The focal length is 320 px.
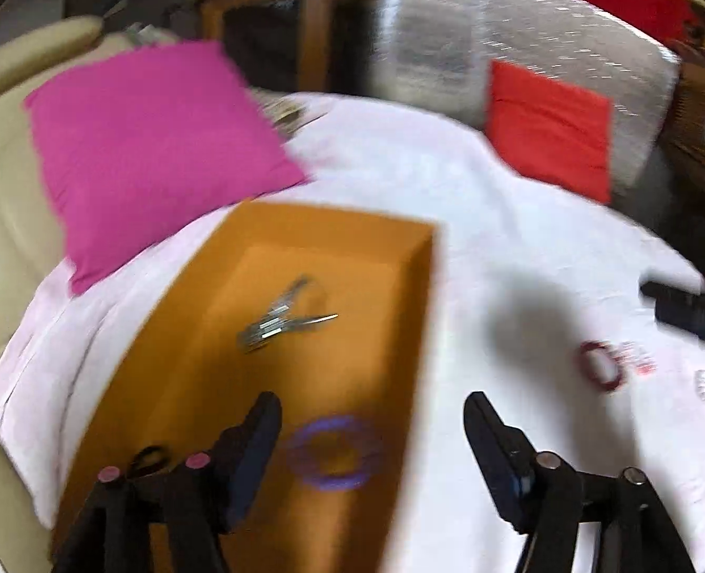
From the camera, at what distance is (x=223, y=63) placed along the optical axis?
43.7cm

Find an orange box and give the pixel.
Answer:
(402, 331)

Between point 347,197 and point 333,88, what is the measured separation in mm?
591

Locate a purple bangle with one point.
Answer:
(337, 452)

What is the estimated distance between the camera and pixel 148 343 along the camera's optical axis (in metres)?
0.207

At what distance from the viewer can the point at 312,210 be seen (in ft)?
1.000

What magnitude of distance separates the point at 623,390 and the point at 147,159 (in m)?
0.601

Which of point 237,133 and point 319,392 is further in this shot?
point 237,133

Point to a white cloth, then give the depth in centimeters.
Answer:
[502,205], 46.7 centimeters

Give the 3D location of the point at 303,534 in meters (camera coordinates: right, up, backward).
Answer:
(-0.032, -0.151, -0.153)

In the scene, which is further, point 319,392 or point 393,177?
point 393,177

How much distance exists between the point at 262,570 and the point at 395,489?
0.342ft

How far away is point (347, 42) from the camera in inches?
30.93

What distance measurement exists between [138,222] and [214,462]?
0.371m

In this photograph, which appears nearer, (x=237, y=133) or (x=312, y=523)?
(x=312, y=523)

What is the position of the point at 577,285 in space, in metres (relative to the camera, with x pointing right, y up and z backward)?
(0.281, 0.007, -0.333)

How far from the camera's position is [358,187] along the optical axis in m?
0.490

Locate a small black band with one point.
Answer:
(145, 461)

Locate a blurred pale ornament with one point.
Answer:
(638,360)

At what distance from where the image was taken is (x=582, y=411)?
0.699ft

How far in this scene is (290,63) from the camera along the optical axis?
29.53 inches

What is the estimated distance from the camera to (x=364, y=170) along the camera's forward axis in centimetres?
55.2

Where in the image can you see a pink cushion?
[149, 153]
